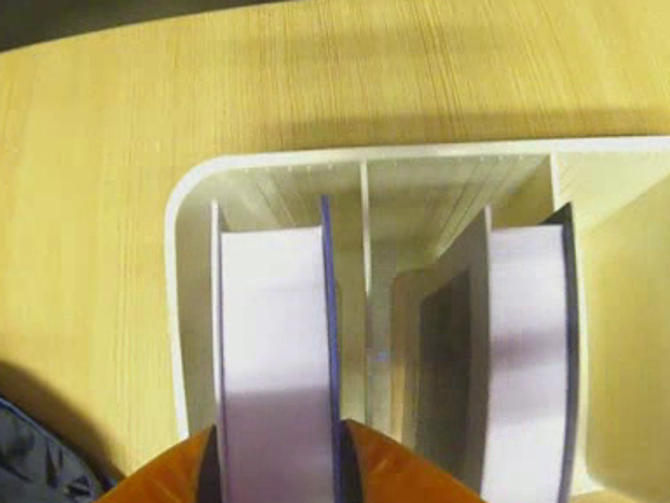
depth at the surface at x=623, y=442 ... 0.314 meters
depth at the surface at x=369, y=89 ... 0.429 meters
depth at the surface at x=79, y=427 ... 0.395 meters
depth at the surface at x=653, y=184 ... 0.268 meters
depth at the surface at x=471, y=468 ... 0.171 meters
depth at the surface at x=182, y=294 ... 0.245 meters
